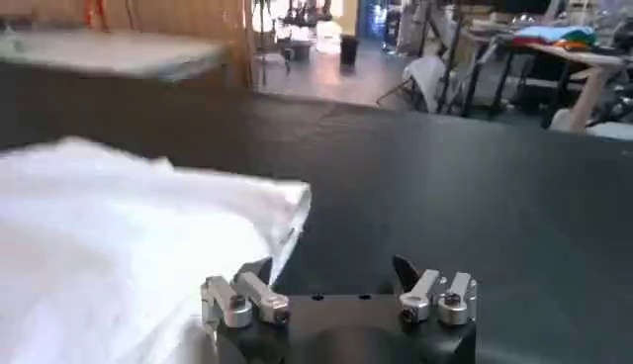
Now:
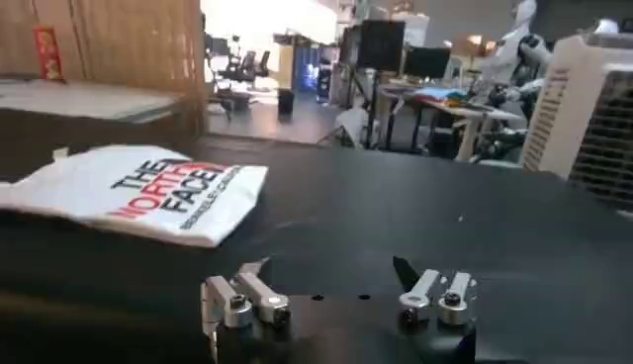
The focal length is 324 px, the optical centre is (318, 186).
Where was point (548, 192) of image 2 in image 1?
out of view
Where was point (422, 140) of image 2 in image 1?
[508, 95]
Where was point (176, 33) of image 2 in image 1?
out of view
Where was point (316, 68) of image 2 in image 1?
[383, 10]
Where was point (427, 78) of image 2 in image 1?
[524, 15]
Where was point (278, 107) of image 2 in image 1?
[340, 56]
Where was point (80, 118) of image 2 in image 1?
[99, 72]
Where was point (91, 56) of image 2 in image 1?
[135, 0]
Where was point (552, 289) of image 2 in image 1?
out of view
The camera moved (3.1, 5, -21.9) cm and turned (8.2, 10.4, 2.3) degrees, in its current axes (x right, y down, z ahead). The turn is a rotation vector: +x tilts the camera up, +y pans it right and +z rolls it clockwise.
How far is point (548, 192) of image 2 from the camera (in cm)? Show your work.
Same point in image 1: out of view, so can't triangulate
Depth by eye ≈ 61.5 cm
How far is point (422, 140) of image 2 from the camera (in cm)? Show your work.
Same point in image 1: (508, 95)
Lens distortion: small
Corrected for the turn = (508, 95) rotated by (-8.2, -10.4, -2.3) degrees = (429, 143)
Parallax in x = 429 - 422 = 7 px, too small to triangulate
Depth by eye ≈ 432.2 cm
